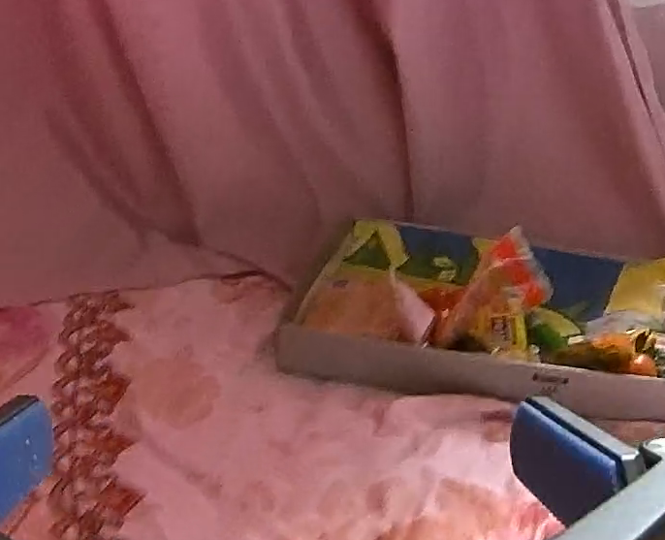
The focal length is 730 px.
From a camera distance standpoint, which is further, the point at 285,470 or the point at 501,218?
the point at 501,218

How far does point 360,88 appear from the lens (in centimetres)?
66.0

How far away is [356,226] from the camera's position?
2.276 feet

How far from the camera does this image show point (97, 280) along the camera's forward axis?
1.774 ft

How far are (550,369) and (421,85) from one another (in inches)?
11.97

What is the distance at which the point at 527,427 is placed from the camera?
134 mm

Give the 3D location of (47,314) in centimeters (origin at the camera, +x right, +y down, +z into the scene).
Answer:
(-20.2, 3.3, 48.5)

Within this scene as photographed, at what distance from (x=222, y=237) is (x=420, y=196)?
199 mm

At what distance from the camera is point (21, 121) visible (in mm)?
591

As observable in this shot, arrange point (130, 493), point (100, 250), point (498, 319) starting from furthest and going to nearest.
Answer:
point (100, 250), point (498, 319), point (130, 493)

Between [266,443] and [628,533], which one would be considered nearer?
[628,533]

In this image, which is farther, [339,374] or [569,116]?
[569,116]

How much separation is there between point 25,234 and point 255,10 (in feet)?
0.909

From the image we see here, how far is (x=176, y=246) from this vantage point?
24.45 inches

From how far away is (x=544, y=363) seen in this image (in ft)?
1.547

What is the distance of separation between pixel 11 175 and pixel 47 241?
7.4 cm

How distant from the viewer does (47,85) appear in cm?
59.2

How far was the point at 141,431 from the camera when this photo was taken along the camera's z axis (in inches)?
15.54

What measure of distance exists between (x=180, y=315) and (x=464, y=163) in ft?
1.103

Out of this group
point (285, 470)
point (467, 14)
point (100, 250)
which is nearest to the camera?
point (285, 470)

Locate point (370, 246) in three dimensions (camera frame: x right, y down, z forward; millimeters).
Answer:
(37, -22, 688)

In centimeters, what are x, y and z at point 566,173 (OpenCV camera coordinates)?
(23.8, -9.6, 70.1)

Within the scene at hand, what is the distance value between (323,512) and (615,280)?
16.40 inches
